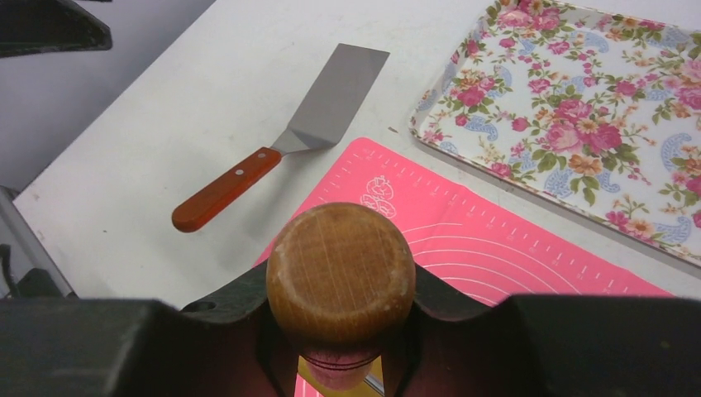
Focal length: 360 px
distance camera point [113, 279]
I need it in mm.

387 mm.

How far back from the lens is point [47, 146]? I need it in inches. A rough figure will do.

21 in.

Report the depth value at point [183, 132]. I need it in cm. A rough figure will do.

45 cm.

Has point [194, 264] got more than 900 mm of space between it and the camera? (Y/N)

N.

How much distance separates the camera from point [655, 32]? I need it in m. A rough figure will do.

0.33 m.

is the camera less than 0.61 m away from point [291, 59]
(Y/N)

Y.

